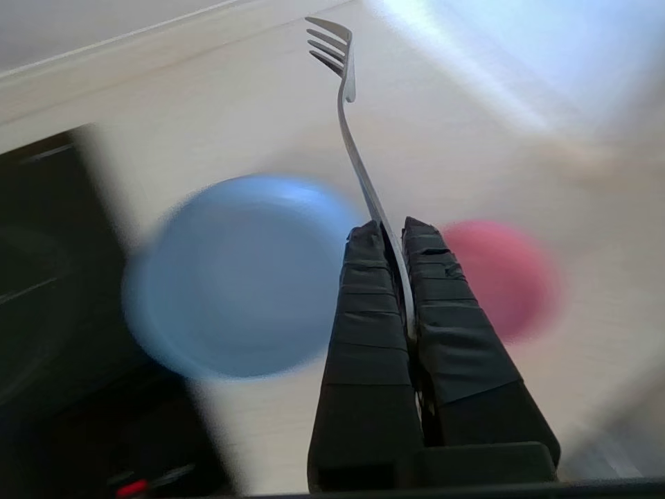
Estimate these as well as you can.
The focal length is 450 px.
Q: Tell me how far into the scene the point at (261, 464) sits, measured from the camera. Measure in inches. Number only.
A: 13.2
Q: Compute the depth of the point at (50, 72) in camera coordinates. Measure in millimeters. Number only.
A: 524
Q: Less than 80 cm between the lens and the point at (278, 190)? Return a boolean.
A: true
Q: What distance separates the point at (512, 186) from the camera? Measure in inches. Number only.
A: 18.2
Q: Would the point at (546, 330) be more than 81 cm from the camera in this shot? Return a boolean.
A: false
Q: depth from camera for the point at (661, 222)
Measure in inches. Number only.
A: 16.7
